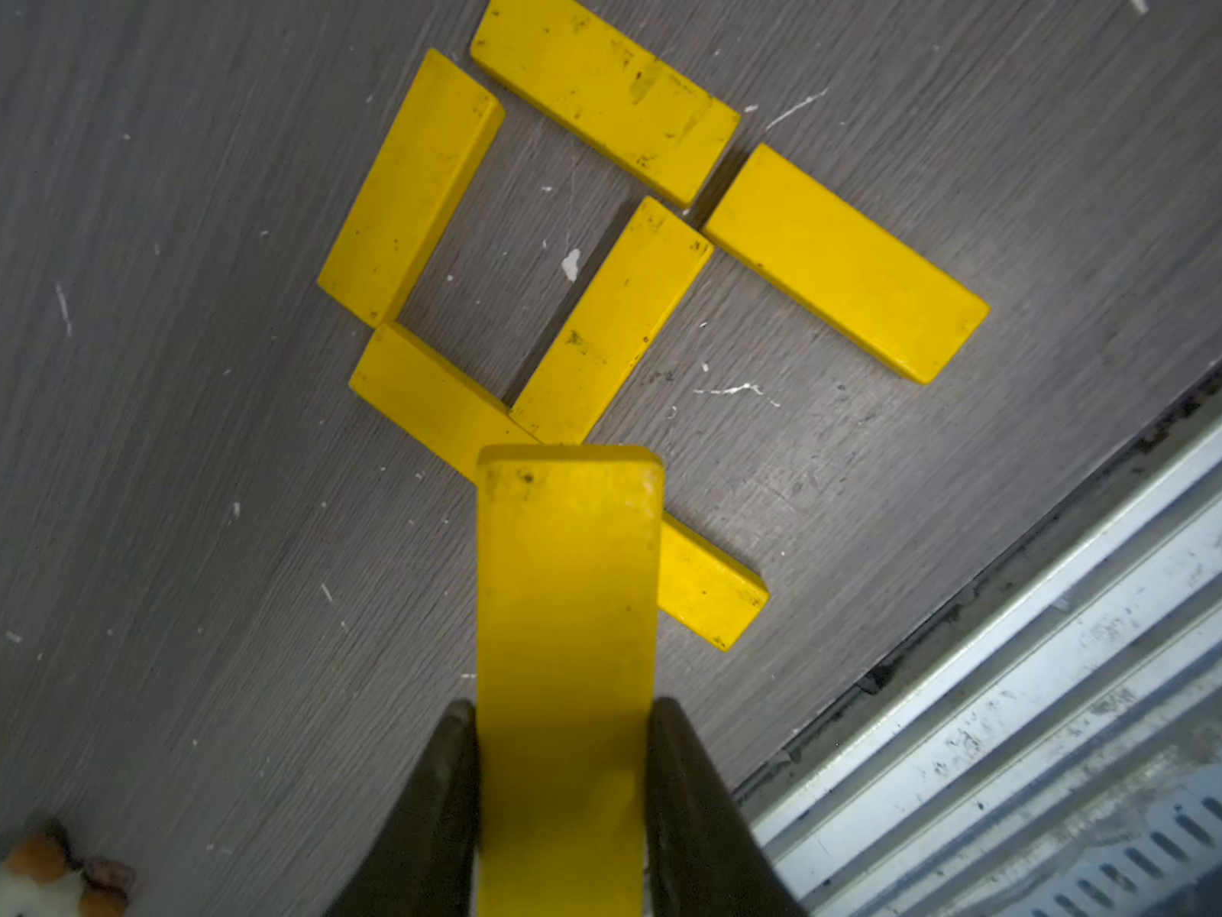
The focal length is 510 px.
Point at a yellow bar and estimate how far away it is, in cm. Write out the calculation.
Position in the image: (450, 116)
Edges: (369, 172), (453, 212)
Size in the image = √((453 − 369)² + (212 − 172)²) = 93 px
Real size ≈ 3.3 cm
Distance = focal length × real size / size in the image = 510 × 3.3 / 93 = 18.1 cm
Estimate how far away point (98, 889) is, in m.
0.321
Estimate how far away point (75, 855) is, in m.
0.322
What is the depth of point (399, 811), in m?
0.062
